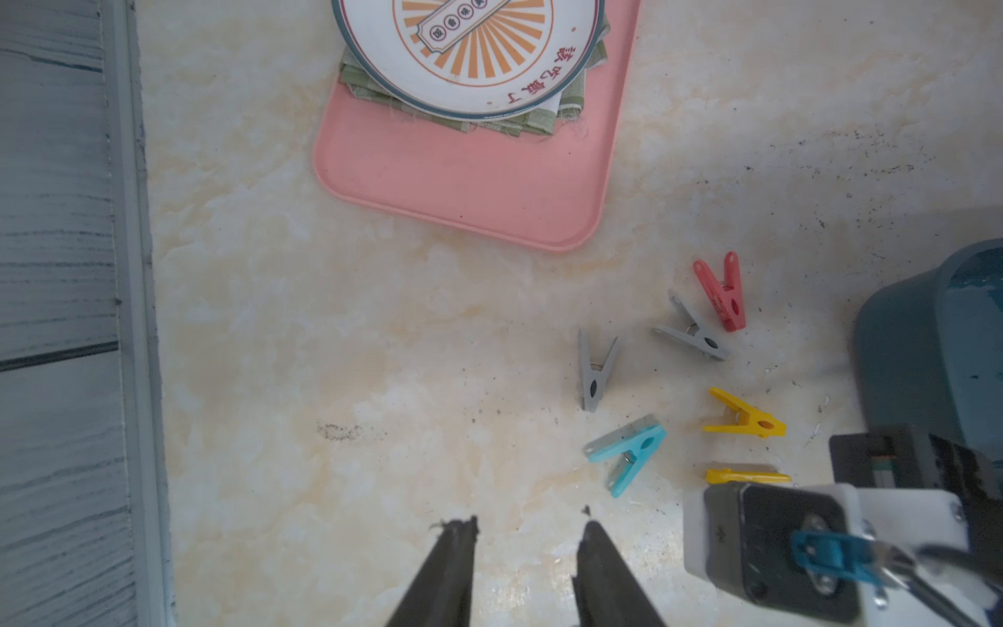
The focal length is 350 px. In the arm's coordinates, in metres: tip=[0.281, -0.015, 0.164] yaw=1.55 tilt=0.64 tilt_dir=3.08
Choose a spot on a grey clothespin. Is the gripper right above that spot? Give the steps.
Grey clothespin: at (593, 373)
Where the gripper would land: (505, 447)
Gap right in the picture: about 0.061 m
Gap up in the picture: about 0.048 m
Picture right, in the arm's axes = (cos(yaw), sin(yaw)) = (cos(1.55), sin(1.55)) = (0.021, 1.000)
Picture up, in the arm's axes = (-sin(yaw), cos(yaw)) = (-1.000, 0.021)
Move = gap right * picture right + gap up * picture up = 0.061 * (0.021, 1.000) + 0.048 * (-1.000, 0.021) = (-0.047, 0.062) m
Goal = tip + move = (0.281, -0.015) + (-0.047, 0.062) = (0.234, 0.047) m
Length of the move = sqrt((-0.047)^2 + 0.062^2) = 0.078 m
Lined up (within 0.02 m)? 0.078 >= 0.02, so no
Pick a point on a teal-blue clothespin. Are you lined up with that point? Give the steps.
Teal-blue clothespin: at (639, 445)
Where the gripper would land: (505, 447)
Gap right in the picture: about 0.090 m
Gap up in the picture: about 0.003 m
Picture right, in the arm's axes = (cos(yaw), sin(yaw)) = (cos(1.55), sin(1.55)) = (0.021, 1.000)
Picture up, in the arm's axes = (-sin(yaw), cos(yaw)) = (-1.000, 0.021)
Move = gap right * picture right + gap up * picture up = 0.090 * (0.021, 1.000) + 0.003 * (-1.000, 0.021) = (-0.001, 0.090) m
Goal = tip + move = (0.281, -0.015) + (-0.001, 0.090) = (0.280, 0.075) m
Length of the move = sqrt((-0.001)^2 + 0.090^2) = 0.090 m
Lined up (within 0.02 m)? 0.090 >= 0.02, so no
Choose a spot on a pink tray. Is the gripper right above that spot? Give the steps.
Pink tray: at (520, 190)
Where the gripper would land: (505, 447)
Gap right in the picture: about 0.011 m
Gap up in the picture: about 0.180 m
Picture right, in the arm's axes = (cos(yaw), sin(yaw)) = (cos(1.55), sin(1.55)) = (0.021, 1.000)
Picture up, in the arm's axes = (-sin(yaw), cos(yaw)) = (-1.000, 0.021)
Move = gap right * picture right + gap up * picture up = 0.011 * (0.021, 1.000) + 0.180 * (-1.000, 0.021) = (-0.180, 0.015) m
Goal = tip + move = (0.281, -0.015) + (-0.180, 0.015) = (0.101, 0.000) m
Length of the move = sqrt((-0.180)^2 + 0.015^2) = 0.181 m
Lined up (within 0.02 m)? 0.181 >= 0.02, so no
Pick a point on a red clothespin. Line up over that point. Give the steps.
Red clothespin: at (726, 294)
Where the gripper would land: (505, 447)
Gap right in the picture: about 0.159 m
Gap up in the picture: about 0.101 m
Picture right, in the arm's axes = (cos(yaw), sin(yaw)) = (cos(1.55), sin(1.55)) = (0.021, 1.000)
Picture up, in the arm's axes = (-sin(yaw), cos(yaw)) = (-1.000, 0.021)
Move = gap right * picture right + gap up * picture up = 0.159 * (0.021, 1.000) + 0.101 * (-1.000, 0.021) = (-0.098, 0.161) m
Goal = tip + move = (0.281, -0.015) + (-0.098, 0.161) = (0.183, 0.146) m
Length of the move = sqrt((-0.098)^2 + 0.161^2) = 0.188 m
Lined up before moving (within 0.02 m)? 0.188 >= 0.02, so no
